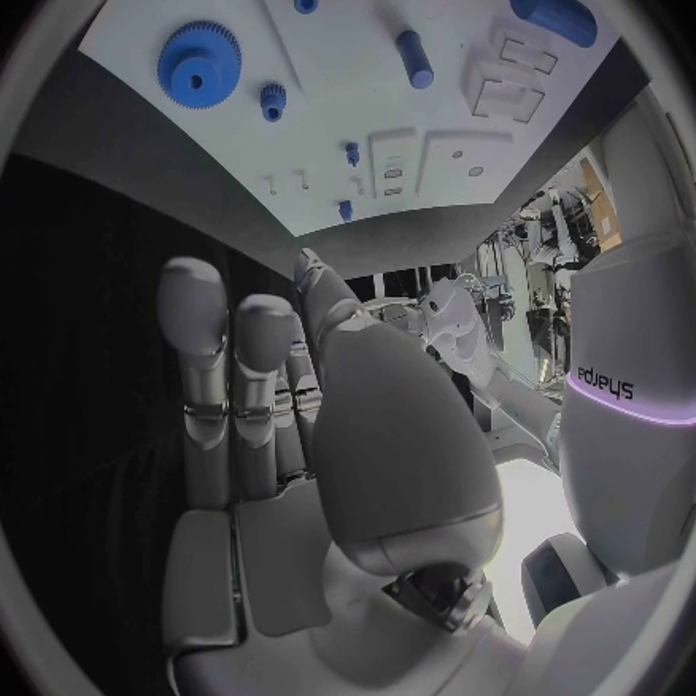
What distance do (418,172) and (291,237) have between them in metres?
0.260

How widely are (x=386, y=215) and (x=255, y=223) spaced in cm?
23.9

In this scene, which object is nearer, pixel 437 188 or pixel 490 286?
pixel 437 188

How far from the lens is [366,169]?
0.784 feet

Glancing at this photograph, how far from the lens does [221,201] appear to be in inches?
9.45

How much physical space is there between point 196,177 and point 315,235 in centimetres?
25.7

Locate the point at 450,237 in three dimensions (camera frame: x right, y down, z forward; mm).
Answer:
(263, -227, 483)

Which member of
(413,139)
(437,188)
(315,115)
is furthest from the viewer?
(437,188)

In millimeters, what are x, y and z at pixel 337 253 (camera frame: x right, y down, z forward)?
(-26, -194, 527)

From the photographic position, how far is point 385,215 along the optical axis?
14.53 inches

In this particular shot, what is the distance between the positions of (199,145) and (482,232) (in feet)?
1.910

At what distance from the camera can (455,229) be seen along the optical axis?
1.442ft

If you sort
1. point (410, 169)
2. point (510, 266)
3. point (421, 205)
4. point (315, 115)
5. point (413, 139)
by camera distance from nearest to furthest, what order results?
point (315, 115), point (413, 139), point (410, 169), point (421, 205), point (510, 266)

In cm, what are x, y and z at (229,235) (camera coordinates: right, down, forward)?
(-21.5, -16.4, 33.2)

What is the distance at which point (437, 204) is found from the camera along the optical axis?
0.322 m

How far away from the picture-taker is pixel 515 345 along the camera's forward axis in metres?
2.307

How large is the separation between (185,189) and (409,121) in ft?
0.886

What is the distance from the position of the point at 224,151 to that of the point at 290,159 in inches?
2.89

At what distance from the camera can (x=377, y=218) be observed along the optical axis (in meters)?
0.378

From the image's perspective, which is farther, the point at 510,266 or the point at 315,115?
the point at 510,266

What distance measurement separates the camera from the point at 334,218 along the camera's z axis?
34.9 cm

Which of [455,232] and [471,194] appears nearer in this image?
[471,194]

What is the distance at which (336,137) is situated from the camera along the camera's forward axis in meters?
0.183
